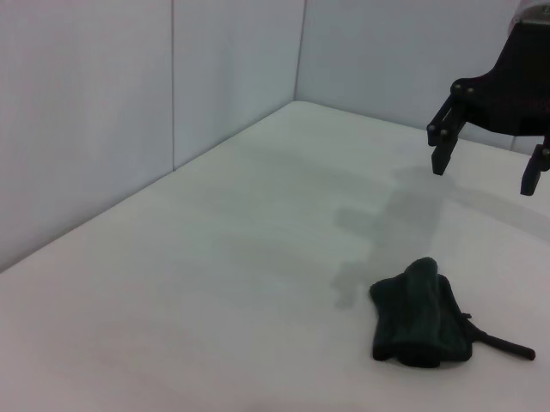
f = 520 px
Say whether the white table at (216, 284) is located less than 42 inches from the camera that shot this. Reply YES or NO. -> YES
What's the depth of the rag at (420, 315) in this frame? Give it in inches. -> Approx. 17.6 inches
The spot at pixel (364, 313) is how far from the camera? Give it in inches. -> Approx. 19.3 inches
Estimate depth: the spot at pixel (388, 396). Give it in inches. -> Approx. 16.1 inches
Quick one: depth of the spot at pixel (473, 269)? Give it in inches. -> Approx. 22.4 inches
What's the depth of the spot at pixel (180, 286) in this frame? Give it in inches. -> Approx. 19.7 inches
